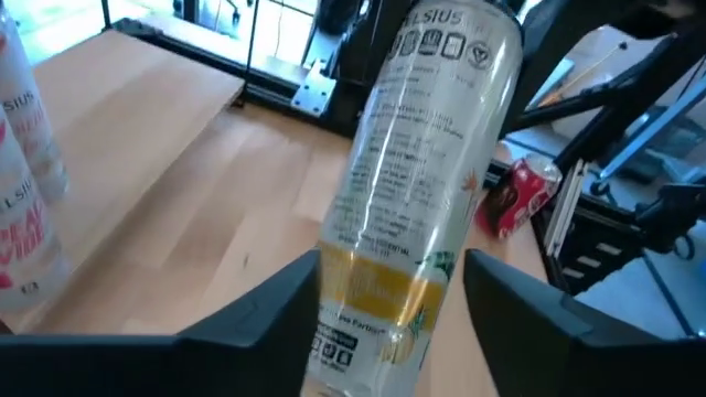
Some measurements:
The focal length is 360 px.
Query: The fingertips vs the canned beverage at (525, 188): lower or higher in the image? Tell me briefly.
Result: In the image, the fingertips appear lower than the canned beverage at (525, 188).
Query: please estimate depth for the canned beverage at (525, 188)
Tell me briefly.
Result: The camera is 46.1 cm from the canned beverage at (525, 188).
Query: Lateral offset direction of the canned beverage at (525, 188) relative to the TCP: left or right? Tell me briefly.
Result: right
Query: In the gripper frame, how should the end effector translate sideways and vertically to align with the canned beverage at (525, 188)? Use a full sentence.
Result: The gripper should go 20.8 cm to the right and 8.4 cm down.
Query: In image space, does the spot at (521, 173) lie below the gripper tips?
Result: No.
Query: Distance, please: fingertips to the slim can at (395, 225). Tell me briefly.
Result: Close to 1.8 cm.
